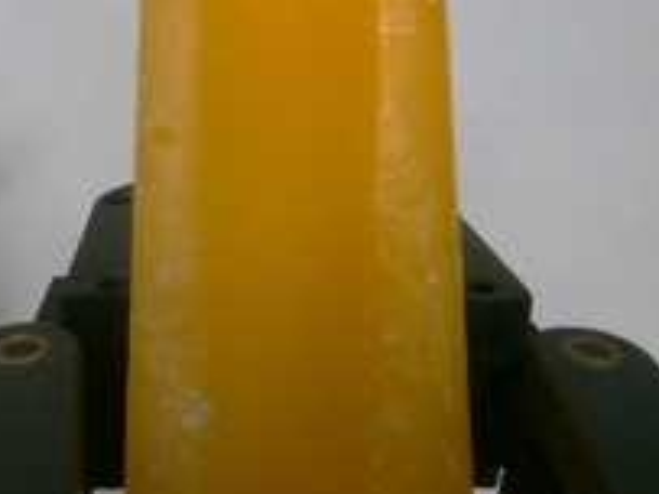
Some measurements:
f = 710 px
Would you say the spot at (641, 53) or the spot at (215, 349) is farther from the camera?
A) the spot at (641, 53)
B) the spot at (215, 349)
A
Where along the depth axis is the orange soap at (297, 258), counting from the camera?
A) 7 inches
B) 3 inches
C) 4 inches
B
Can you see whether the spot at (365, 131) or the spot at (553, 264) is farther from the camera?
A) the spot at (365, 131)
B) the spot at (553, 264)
B
